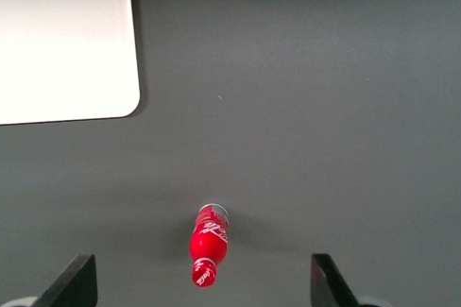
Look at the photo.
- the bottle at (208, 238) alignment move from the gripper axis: left 0.011 meters; down 0.124 meters
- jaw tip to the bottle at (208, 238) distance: 0.336 meters
